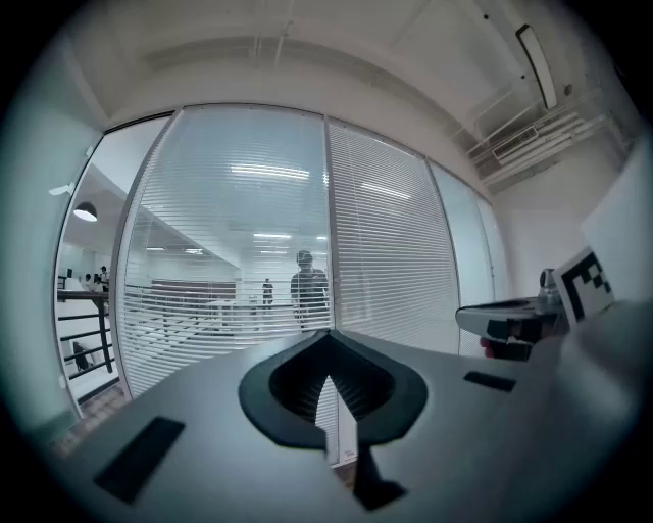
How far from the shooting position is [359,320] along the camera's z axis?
70.3cm

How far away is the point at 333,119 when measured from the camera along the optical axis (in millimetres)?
928

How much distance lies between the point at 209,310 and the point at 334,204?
737 millimetres

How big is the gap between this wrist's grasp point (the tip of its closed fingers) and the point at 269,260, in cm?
57.3

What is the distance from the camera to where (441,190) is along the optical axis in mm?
1171

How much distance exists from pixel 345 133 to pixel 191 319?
55.50 inches

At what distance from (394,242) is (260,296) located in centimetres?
76.1

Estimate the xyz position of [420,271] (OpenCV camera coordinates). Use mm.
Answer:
(591, 75, 896)

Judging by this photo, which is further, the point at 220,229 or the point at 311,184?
the point at 311,184

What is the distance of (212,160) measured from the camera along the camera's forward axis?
590 millimetres

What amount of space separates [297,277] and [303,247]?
0.14 m

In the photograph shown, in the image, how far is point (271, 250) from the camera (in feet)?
2.07

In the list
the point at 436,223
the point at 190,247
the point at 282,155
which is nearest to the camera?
the point at 190,247

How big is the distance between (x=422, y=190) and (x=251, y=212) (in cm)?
126.1

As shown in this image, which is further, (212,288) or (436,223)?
(436,223)

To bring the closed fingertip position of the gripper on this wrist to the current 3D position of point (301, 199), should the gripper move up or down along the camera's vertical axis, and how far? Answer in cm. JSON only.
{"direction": "up", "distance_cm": 34.6}

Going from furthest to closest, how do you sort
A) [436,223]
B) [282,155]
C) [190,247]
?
[436,223], [282,155], [190,247]

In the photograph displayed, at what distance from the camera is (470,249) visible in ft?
3.82

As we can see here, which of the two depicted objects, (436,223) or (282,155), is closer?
(282,155)

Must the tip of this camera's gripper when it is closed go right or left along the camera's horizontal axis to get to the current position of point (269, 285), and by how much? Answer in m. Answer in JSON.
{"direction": "left", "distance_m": 0.247}

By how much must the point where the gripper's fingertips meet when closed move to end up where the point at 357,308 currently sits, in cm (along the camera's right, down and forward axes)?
(13.2, 18.3, 59.9)

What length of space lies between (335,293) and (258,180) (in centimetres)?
64.9

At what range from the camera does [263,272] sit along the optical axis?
0.60 m

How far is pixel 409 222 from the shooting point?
945 millimetres

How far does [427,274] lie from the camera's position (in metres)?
0.91

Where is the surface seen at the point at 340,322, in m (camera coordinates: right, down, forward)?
(0.053, 0.278, 0.652)

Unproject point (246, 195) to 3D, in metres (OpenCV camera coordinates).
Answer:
(-0.375, -0.294, 0.629)
